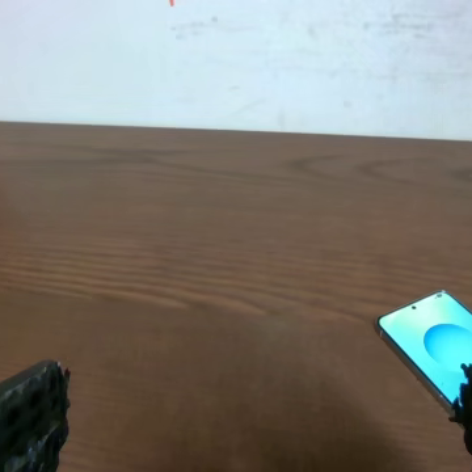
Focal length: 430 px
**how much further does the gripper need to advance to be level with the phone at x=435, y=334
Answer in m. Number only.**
0.166

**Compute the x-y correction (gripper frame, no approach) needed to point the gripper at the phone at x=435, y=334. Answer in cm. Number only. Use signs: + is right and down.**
12.1, 12.0

